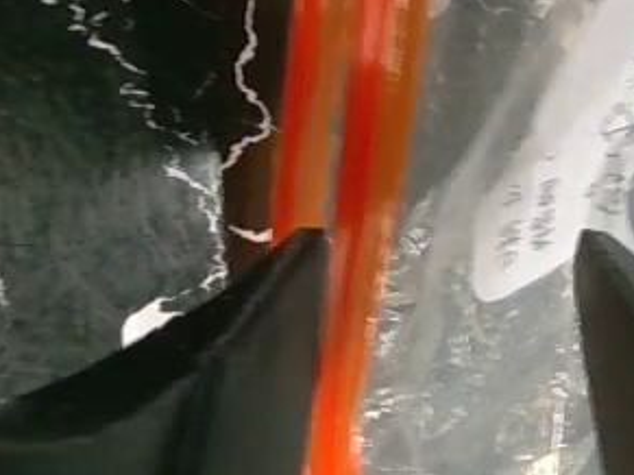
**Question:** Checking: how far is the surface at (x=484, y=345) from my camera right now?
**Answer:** 210 millimeters

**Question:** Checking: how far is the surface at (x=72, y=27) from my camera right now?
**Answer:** 155 millimeters

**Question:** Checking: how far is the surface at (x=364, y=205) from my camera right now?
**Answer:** 182 millimeters

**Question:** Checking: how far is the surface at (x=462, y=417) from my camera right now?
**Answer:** 220 millimeters

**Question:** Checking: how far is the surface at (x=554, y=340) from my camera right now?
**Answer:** 215 millimeters

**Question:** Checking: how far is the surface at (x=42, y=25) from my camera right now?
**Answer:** 153 millimeters

